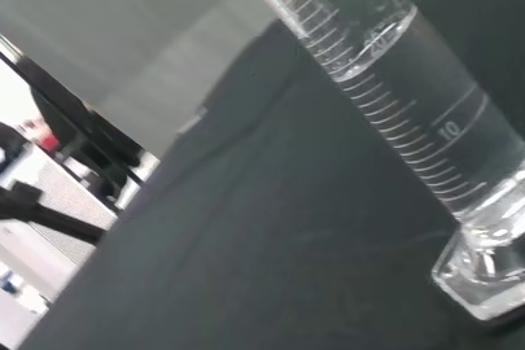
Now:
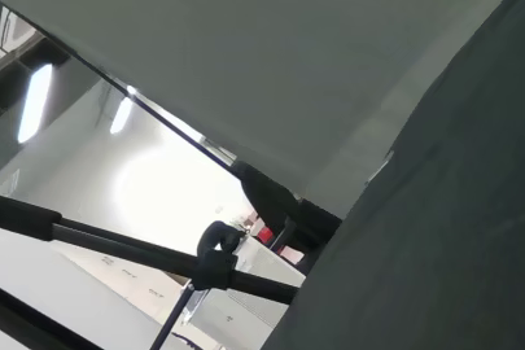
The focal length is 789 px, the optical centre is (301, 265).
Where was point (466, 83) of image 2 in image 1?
[279, 65]
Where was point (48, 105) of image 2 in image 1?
out of view
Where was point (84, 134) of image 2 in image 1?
out of view
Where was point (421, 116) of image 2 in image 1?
[235, 81]
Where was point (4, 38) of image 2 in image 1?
out of view
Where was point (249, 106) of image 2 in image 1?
[48, 13]
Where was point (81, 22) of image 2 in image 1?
out of view
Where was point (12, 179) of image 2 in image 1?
out of view
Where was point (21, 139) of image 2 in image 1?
out of view
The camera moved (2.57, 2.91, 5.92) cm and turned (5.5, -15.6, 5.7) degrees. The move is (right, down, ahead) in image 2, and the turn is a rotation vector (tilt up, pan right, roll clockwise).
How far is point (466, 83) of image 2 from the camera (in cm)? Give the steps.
In image 1: (279, 65)
Lens distortion: small
Without the rotation = (279, 65) rotated by (-5.5, 15.6, -5.7) degrees = (479, 132)
Shift in y = 132 - 83 = 49 px
Pixels from centre = 132 - 265 = -133 px
Depth = (focal length × move down - pixels from centre × move ahead) / shift = (789 × 2.91 - (-133) × 5.92) / 49 = (2295.99 - (-787.36)) / 49 = 3083.35 / 49 = 62.9 cm
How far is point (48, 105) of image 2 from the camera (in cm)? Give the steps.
In image 1: out of view, so can't triangulate
Estimated depth ≈ 730.3 cm
